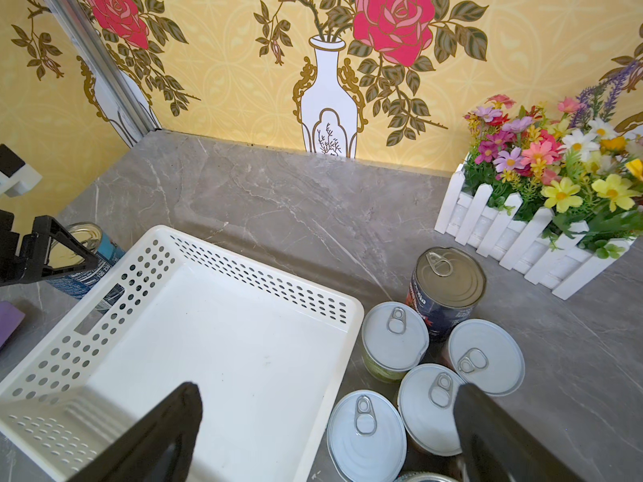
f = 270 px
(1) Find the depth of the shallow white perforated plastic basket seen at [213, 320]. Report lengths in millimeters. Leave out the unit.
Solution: 401
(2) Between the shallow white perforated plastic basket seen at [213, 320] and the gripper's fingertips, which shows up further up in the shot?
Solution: the shallow white perforated plastic basket seen at [213, 320]
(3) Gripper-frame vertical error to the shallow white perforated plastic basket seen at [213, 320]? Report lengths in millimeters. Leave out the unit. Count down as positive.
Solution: 187
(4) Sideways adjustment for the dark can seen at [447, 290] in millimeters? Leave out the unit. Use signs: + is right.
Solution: 130
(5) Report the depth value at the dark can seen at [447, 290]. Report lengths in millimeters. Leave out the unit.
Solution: 287
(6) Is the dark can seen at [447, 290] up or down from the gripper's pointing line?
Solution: down
